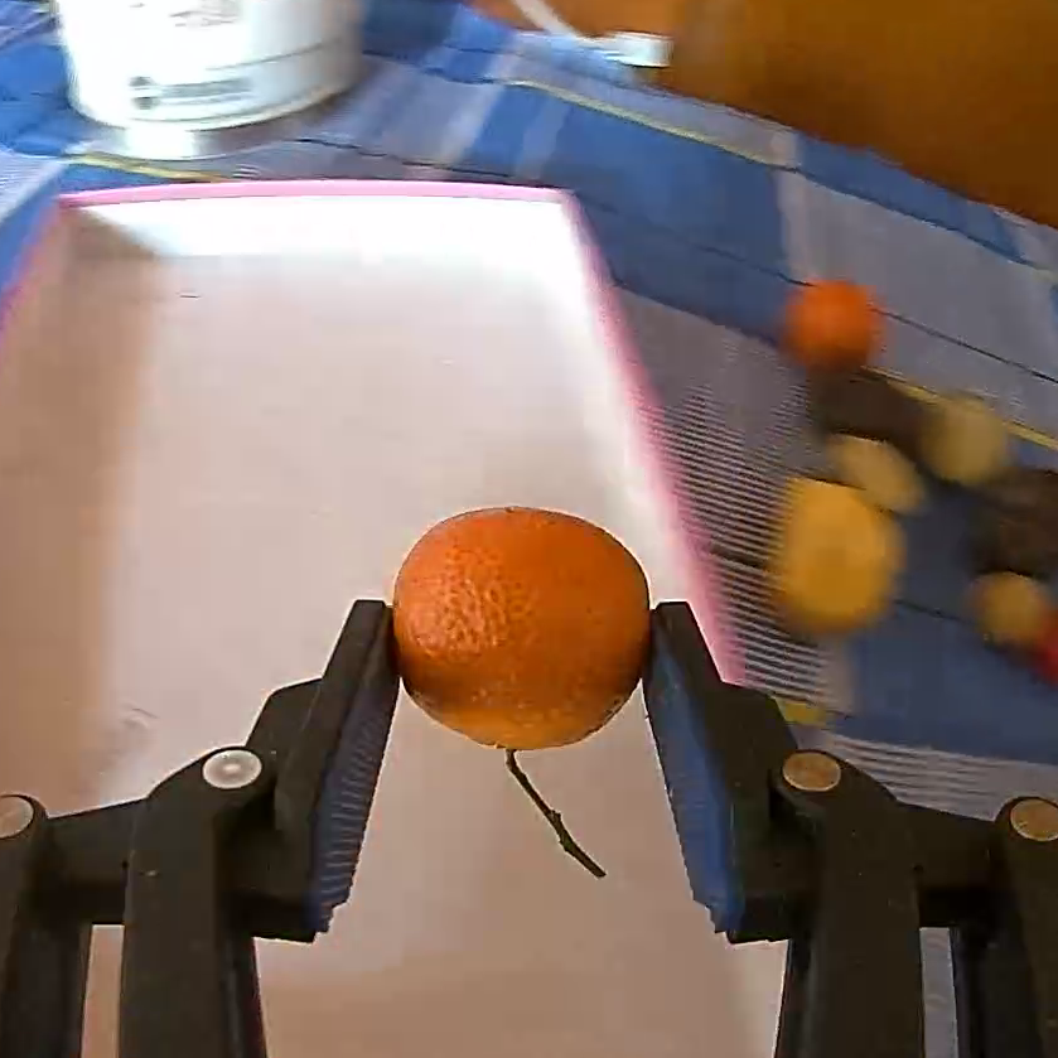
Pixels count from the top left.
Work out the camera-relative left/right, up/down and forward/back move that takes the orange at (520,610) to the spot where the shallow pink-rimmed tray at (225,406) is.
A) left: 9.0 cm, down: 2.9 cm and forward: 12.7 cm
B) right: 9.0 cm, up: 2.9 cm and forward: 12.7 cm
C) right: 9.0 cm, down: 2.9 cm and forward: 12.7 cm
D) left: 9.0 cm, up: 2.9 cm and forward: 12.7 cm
D)
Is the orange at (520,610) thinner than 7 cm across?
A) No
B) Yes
B)
